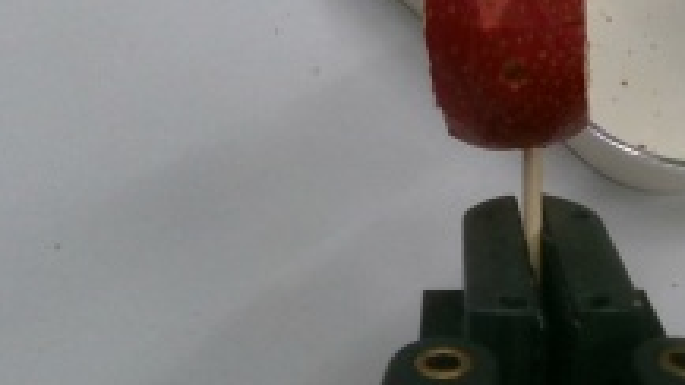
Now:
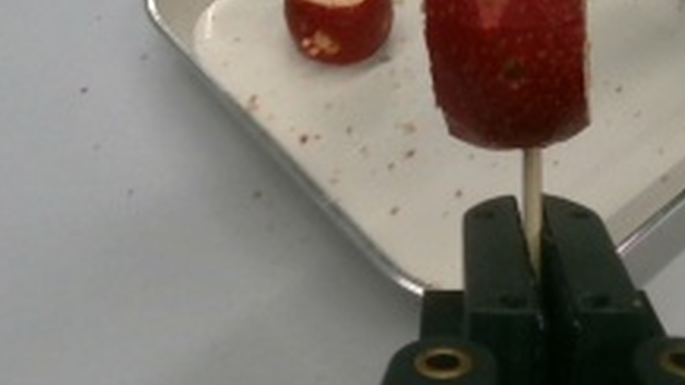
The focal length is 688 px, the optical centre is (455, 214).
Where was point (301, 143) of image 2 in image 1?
hidden
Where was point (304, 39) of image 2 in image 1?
out of view
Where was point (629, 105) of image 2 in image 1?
out of view
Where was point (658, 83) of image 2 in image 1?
out of view
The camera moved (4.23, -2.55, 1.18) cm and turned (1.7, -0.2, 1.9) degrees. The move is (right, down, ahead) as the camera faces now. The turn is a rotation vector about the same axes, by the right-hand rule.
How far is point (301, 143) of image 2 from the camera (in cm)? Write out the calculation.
Match in image 1: hidden, so can't triangulate
Estimated depth ≈ 17.5 cm
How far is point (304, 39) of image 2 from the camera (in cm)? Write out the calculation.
Match in image 1: out of view, so can't triangulate
Estimated depth ≈ 18.4 cm
